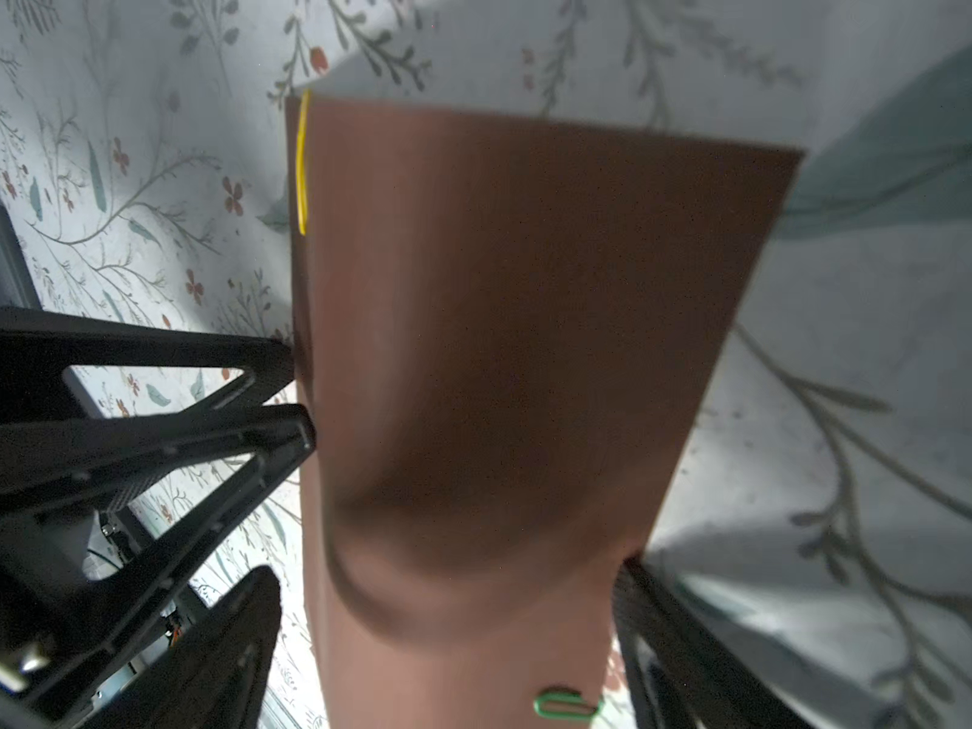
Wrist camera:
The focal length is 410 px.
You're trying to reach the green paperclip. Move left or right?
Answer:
right
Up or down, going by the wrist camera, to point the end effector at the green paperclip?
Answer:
down
